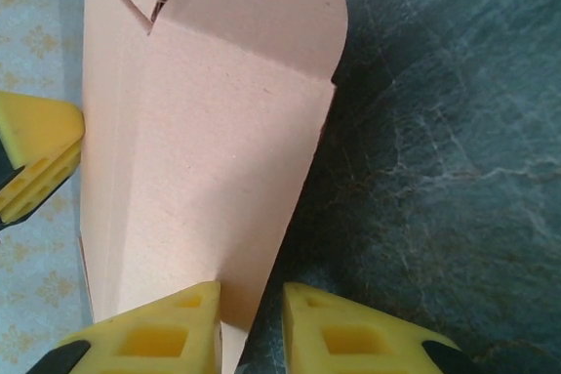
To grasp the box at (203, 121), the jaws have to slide left.
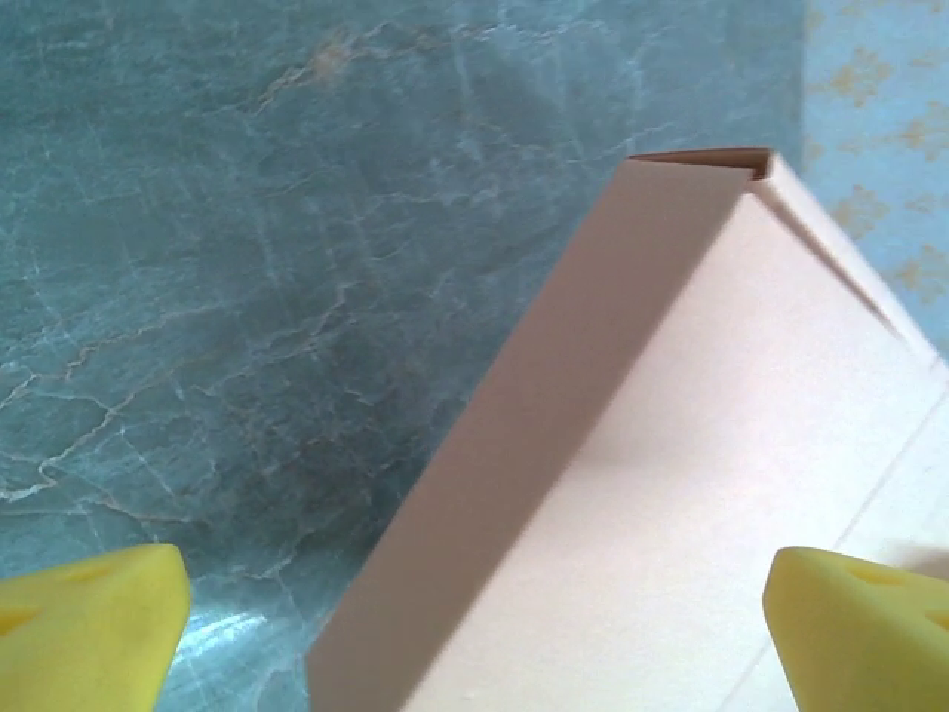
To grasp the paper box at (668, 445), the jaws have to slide right.
